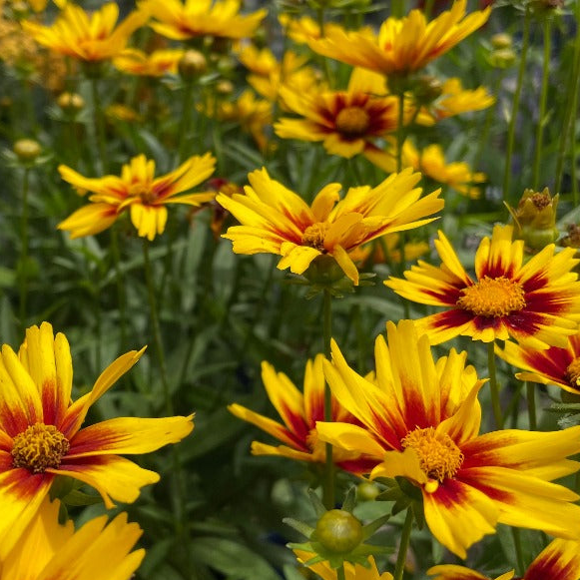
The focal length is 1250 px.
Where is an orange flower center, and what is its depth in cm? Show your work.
Pixel: (492, 297)
Edges: (457, 299), (523, 295)
Size in pixels = sqrt((523 - 457)^2 + (299 - 295)^2) = 66 px
Real size ≈ 1.3 cm
Distance from the camera = focal length * real size / size in pixels = 1250 * 1.3 / 66 = 24.6 cm
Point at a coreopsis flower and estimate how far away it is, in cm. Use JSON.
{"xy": [21, 441], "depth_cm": 21.2}
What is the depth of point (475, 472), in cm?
20.8
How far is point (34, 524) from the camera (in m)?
0.201
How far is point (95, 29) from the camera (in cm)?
38.3
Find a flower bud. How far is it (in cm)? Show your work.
Pixel: (537, 219)
Edges: (535, 250), (538, 192)
Size in pixels = sqrt((538 - 535)^2 + (250 - 192)^2) = 58 px
Real size ≈ 1.3 cm
Distance from the camera = focal length * real size / size in pixels = 1250 * 1.3 / 58 = 28.0 cm
